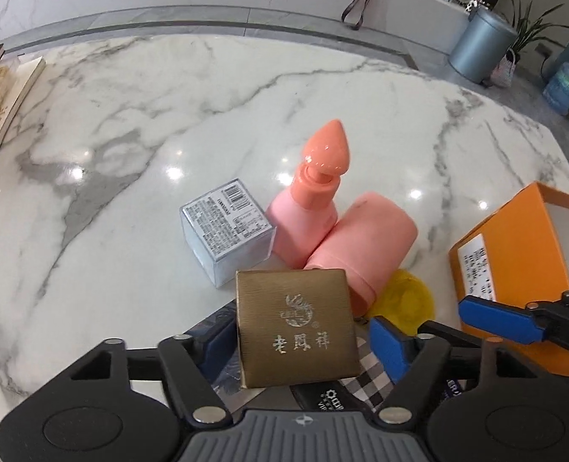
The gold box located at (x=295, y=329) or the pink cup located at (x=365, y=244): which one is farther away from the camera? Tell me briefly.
the pink cup
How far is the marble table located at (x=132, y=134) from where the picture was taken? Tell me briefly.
Close to 26.9 centimetres.
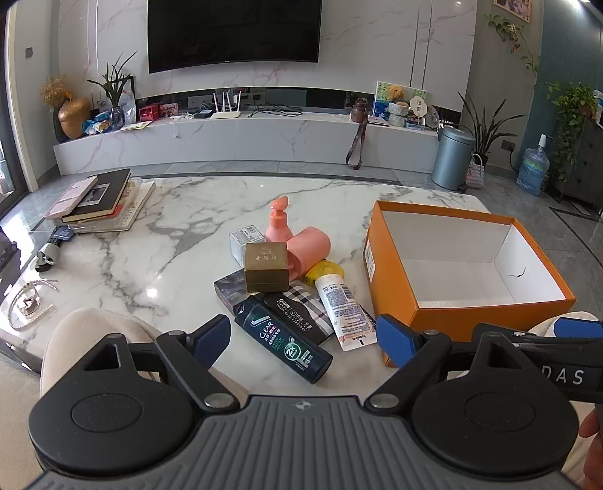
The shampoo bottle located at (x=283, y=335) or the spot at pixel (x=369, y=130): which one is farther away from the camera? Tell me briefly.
the spot at pixel (x=369, y=130)
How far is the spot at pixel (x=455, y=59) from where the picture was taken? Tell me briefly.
Close to 151.6 centimetres.
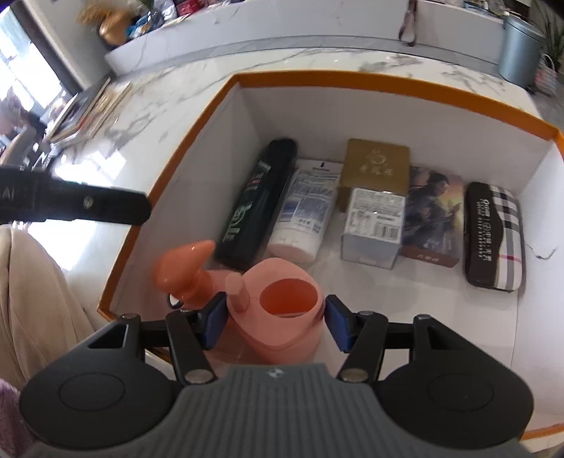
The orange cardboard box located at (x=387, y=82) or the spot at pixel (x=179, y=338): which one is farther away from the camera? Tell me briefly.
the orange cardboard box located at (x=387, y=82)
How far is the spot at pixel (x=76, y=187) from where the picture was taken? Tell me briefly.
Close to 9.1 centimetres.
